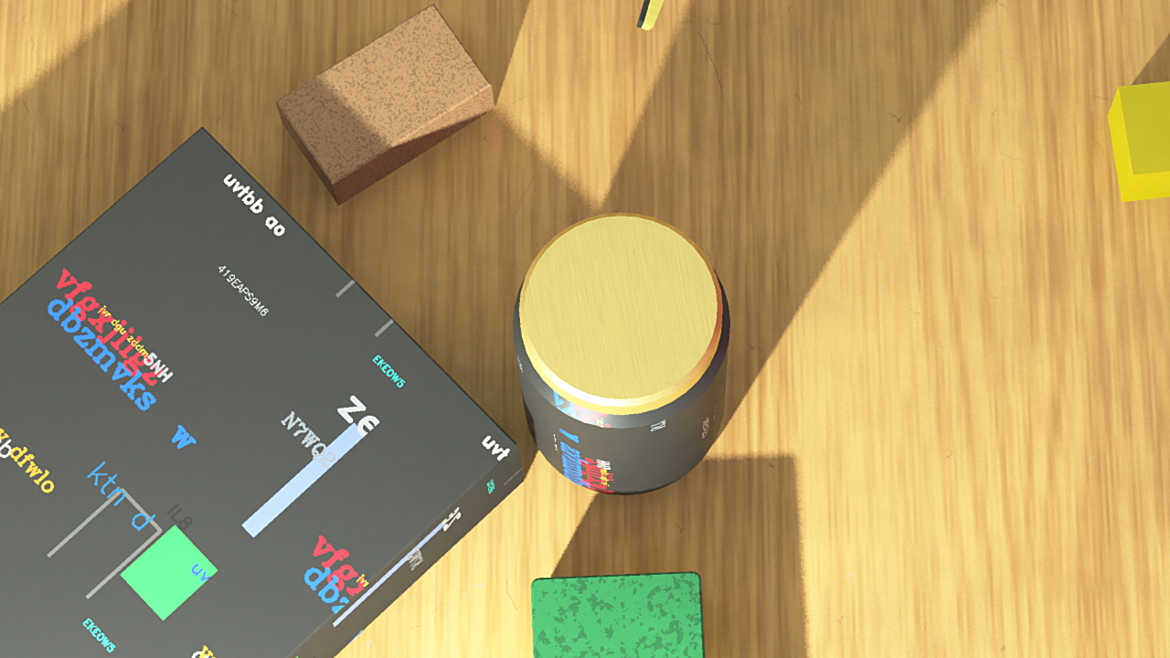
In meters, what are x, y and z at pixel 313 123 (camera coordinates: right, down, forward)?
(-0.110, -0.083, 1.254)

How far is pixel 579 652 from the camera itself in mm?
1175

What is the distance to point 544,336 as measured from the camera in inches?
44.17

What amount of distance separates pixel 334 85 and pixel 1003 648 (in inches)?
13.77

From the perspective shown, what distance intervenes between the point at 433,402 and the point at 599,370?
95mm

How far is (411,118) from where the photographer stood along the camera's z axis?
4.114ft

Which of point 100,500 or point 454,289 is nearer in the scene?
point 100,500

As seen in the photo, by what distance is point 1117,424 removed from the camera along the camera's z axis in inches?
48.72

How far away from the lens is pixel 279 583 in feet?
3.831

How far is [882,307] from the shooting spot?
1254 millimetres

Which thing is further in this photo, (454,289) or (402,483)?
(454,289)

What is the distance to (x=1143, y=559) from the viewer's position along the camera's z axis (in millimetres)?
1221

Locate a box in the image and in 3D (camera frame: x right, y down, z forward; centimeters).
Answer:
(386,104), at (-8.0, -9.1, 125.6)

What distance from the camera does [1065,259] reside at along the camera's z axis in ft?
4.129

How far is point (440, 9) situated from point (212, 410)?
0.701 ft

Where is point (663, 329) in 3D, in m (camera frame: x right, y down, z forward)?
(0.028, 0.000, 1.122)

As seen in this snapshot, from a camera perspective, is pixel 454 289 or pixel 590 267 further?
pixel 454 289

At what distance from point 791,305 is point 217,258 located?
23.2cm
